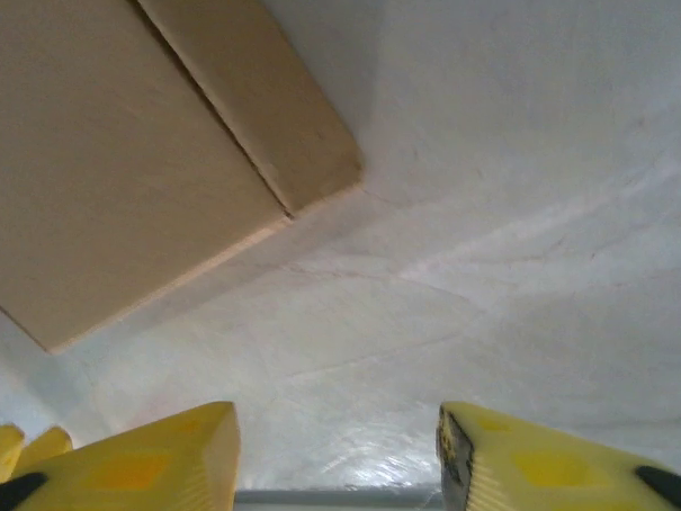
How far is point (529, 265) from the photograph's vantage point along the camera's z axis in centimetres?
14.0

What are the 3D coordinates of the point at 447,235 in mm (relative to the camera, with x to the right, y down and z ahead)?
(35, -6, 145)

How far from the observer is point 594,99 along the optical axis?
10.8 cm

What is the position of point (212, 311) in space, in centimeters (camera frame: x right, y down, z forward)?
(-6.4, 2.8, 22.0)

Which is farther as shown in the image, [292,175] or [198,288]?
[198,288]

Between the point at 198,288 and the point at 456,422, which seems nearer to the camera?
the point at 456,422

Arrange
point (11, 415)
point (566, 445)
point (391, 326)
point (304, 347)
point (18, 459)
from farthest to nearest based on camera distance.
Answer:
point (11, 415), point (18, 459), point (304, 347), point (391, 326), point (566, 445)

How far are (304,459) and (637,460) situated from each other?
0.238m

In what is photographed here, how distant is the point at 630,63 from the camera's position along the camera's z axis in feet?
0.333

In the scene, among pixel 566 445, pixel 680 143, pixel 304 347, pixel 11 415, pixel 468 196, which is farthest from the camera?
pixel 11 415

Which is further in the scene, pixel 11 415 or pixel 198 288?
pixel 11 415

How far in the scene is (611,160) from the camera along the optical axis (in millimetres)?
114

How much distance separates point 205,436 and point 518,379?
5.17 inches

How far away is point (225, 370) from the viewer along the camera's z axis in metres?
0.249

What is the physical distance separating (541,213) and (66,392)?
1.324ft

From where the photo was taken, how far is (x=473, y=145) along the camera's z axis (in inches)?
4.94

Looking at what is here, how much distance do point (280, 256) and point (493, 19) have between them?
11.1 cm

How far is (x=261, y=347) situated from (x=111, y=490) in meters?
0.163

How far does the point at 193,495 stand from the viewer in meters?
0.067

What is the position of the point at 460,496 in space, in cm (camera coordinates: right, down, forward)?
(2.2, 4.4, 8.0)

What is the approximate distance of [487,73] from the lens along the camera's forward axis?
11.3 centimetres

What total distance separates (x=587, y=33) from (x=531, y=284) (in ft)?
0.240

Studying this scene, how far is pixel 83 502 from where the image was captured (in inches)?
2.28
